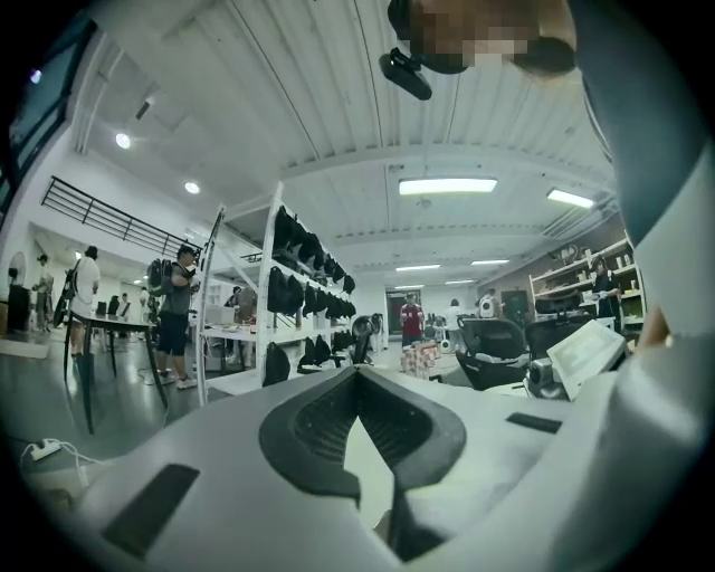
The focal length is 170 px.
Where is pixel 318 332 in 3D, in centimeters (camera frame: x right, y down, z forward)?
(-33.6, 41.1, 145.5)

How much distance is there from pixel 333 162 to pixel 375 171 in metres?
0.591

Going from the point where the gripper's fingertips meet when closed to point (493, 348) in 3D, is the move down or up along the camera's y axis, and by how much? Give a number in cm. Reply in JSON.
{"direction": "down", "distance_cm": 20.7}

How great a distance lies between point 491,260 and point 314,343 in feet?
16.635

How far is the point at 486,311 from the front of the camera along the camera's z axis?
3275 millimetres

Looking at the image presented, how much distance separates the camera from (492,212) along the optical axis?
8.324 ft

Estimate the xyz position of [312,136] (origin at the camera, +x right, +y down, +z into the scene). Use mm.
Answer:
(-468, -1581, 1405)

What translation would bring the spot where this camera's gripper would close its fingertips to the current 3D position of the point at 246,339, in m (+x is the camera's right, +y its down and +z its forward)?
(-0.599, 0.230, 0.681)

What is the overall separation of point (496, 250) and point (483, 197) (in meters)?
2.585

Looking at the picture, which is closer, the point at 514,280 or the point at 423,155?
the point at 423,155

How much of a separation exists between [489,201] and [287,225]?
316.7 centimetres

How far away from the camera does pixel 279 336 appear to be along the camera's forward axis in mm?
912

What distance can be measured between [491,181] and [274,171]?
261.0 centimetres

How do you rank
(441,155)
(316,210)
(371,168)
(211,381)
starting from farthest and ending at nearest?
(316,210), (371,168), (441,155), (211,381)

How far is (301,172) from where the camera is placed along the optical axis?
1708 millimetres

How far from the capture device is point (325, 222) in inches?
121.55

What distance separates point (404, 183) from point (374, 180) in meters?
0.593

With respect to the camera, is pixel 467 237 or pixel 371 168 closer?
pixel 371 168

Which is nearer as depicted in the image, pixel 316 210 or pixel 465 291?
pixel 316 210

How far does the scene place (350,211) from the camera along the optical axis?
278.8cm

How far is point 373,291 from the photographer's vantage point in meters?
4.824

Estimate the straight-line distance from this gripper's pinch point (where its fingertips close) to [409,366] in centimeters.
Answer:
274.9

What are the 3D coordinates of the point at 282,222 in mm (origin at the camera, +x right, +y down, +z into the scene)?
(-448, -382, 931)

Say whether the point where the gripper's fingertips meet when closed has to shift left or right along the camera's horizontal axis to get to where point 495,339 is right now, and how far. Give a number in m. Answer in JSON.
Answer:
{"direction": "right", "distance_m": 0.551}

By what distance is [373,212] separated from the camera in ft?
9.270

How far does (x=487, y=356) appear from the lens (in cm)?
62.2

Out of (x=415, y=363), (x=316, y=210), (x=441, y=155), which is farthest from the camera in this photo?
(x=316, y=210)
